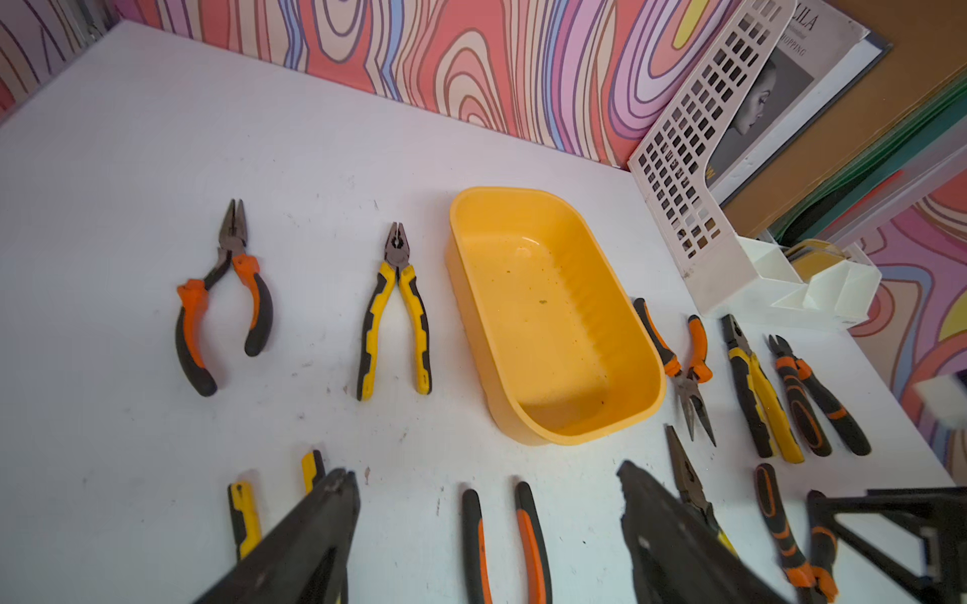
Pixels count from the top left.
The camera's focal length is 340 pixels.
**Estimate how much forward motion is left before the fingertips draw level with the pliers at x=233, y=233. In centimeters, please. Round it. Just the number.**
23

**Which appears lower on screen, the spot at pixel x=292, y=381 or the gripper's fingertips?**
the gripper's fingertips

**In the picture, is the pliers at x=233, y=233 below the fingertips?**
no

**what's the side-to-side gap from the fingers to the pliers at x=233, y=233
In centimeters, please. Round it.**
left 22

